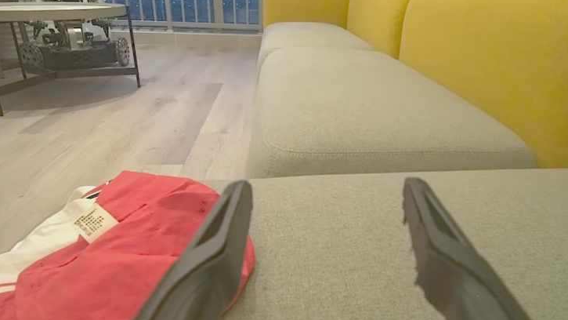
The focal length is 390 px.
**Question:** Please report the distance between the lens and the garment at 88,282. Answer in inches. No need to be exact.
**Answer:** 11 inches.

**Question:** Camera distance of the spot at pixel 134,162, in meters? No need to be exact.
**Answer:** It's roughly 1.34 meters from the lens.

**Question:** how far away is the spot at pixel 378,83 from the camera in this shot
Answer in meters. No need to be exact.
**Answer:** Its depth is about 0.98 meters.

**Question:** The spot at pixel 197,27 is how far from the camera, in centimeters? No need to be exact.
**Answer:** The depth is 344 centimeters.

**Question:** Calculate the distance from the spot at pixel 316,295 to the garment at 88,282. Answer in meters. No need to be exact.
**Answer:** About 0.16 meters apart.

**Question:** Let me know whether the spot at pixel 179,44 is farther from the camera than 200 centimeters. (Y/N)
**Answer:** Y

